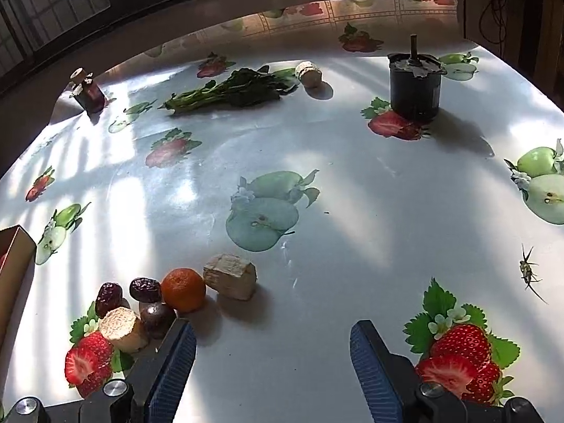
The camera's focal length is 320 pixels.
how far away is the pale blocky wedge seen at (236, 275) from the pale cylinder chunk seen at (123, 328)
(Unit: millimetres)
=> 90 millimetres
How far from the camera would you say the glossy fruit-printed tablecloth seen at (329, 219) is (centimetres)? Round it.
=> 25 centimetres
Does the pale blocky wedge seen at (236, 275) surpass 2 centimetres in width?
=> yes
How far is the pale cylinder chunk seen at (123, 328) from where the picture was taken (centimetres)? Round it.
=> 20 centimetres
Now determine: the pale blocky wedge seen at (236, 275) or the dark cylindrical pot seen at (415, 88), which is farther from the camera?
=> the dark cylindrical pot
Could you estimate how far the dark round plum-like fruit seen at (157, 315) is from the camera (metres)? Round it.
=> 0.21 metres
